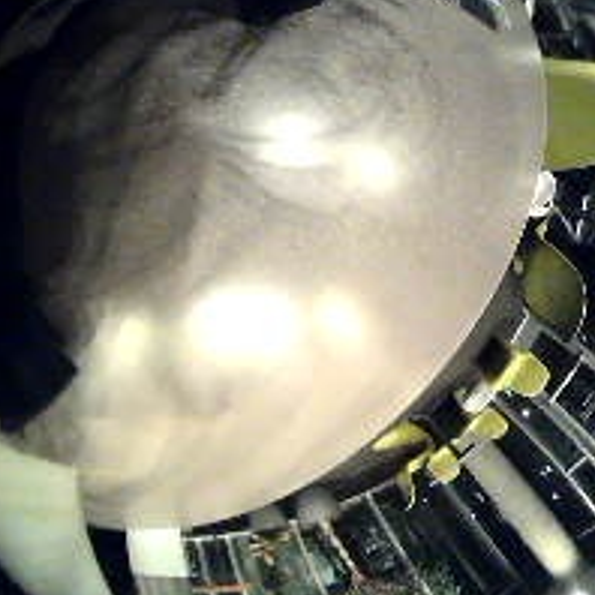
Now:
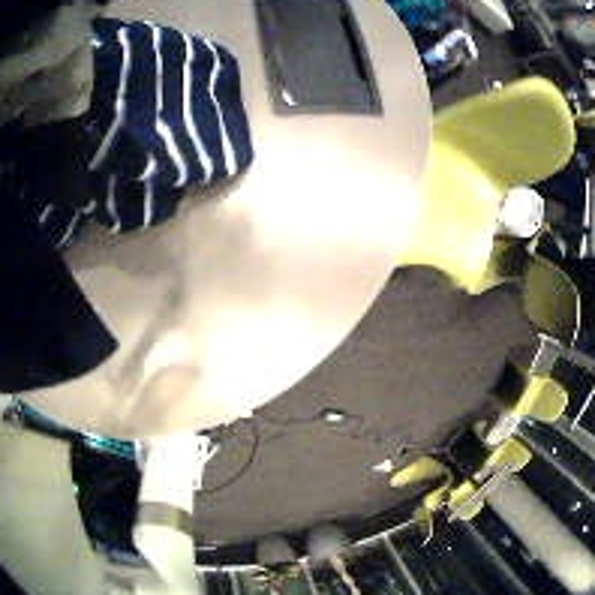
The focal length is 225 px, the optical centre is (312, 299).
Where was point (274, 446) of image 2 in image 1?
hidden
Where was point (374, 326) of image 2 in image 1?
hidden
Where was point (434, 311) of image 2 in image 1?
hidden
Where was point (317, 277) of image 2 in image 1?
[342, 399]
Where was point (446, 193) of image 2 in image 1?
hidden
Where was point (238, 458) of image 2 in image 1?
hidden
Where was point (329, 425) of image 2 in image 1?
hidden
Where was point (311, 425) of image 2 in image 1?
hidden
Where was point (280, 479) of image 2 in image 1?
hidden
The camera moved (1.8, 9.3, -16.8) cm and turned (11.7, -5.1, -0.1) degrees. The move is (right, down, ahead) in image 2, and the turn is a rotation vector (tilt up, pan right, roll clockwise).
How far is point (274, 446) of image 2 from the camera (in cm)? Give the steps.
In image 1: hidden, so can't triangulate
Depth ≈ 132.2 cm
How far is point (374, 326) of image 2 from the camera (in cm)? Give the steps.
In image 1: hidden, so can't triangulate
Depth ≈ 123.7 cm
